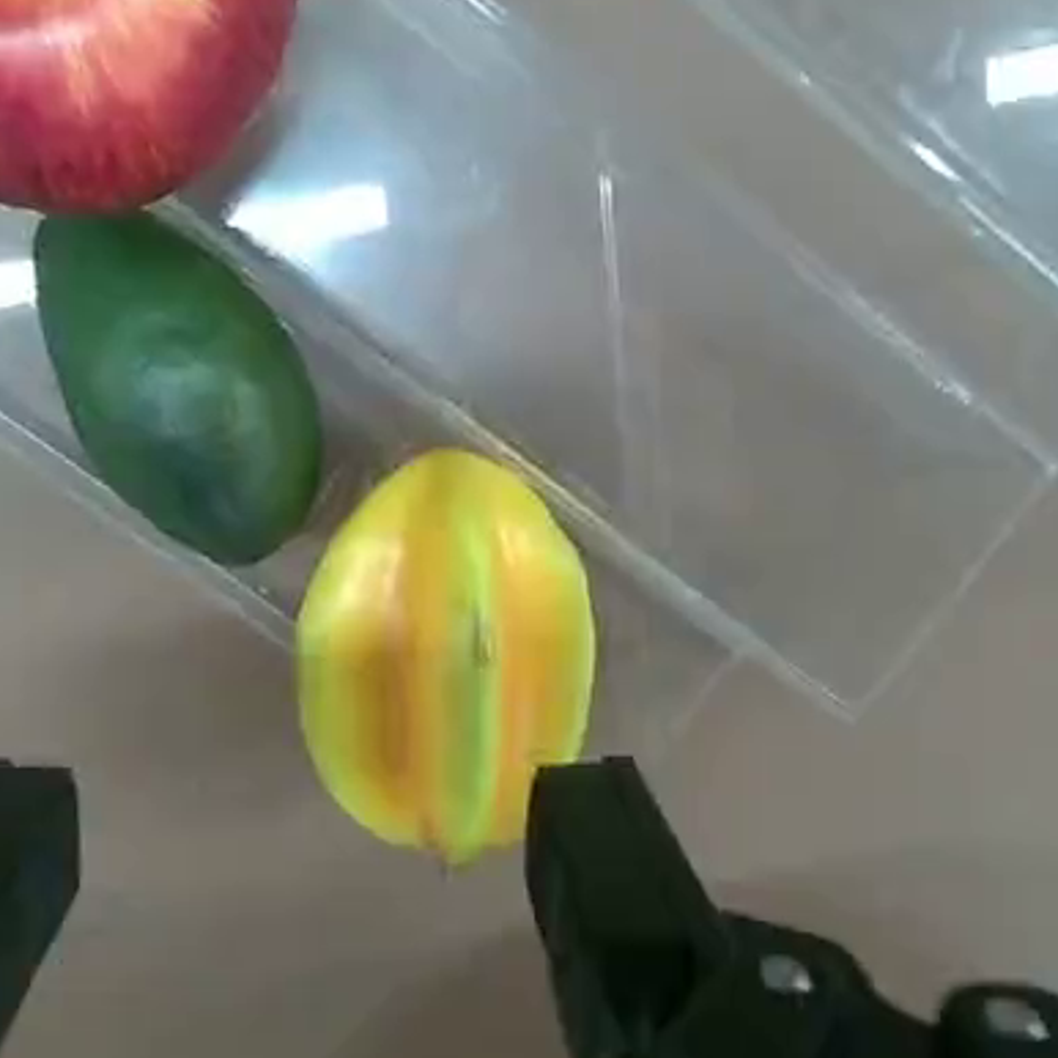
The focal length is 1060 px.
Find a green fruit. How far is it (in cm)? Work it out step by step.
Position in the image: (185, 382)
Edge pixels: (75, 428), (281, 325)
Span in pixels = √((281 - 75)² + (428 - 325)²) = 230 px
Physical span ≈ 5.4 cm
Depth = focal length × physical span / span in pixels = 1060 × 5.4 / 230 = 24.9 cm
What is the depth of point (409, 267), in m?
0.320
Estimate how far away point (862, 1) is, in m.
0.317
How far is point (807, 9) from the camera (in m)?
0.317
